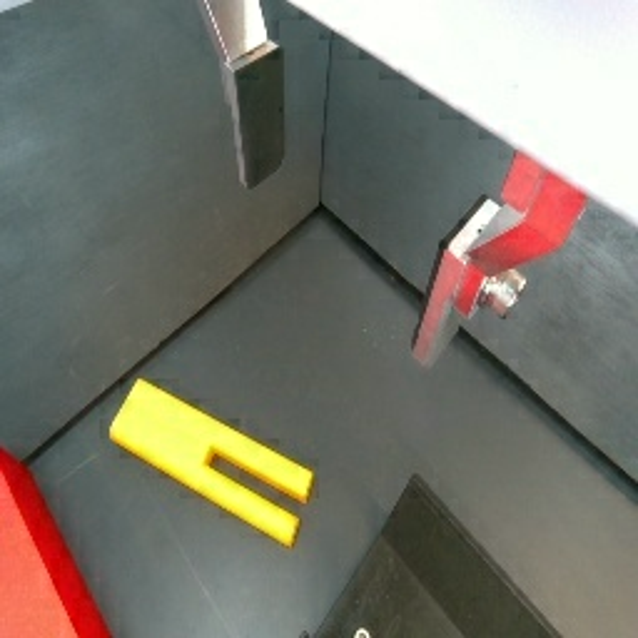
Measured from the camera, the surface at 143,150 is 0.32 m away.
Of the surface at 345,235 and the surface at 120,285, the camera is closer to the surface at 120,285.
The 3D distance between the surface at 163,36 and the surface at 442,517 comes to 0.35 m.
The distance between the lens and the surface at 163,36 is 0.32 m.
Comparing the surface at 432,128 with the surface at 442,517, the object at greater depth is the surface at 432,128.
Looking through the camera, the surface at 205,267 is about 0.35 m away.
